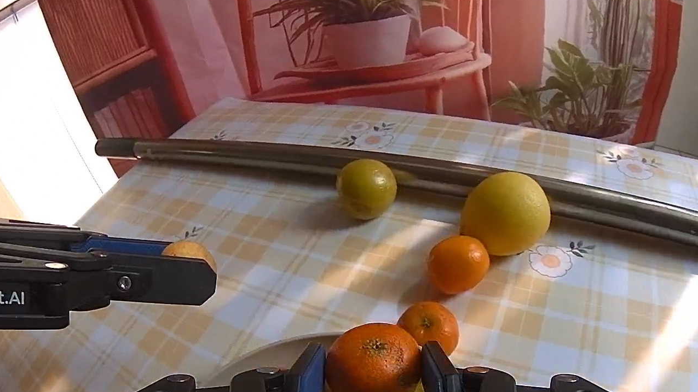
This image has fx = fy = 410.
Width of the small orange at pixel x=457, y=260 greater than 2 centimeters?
Yes
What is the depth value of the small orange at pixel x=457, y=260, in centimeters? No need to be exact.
24
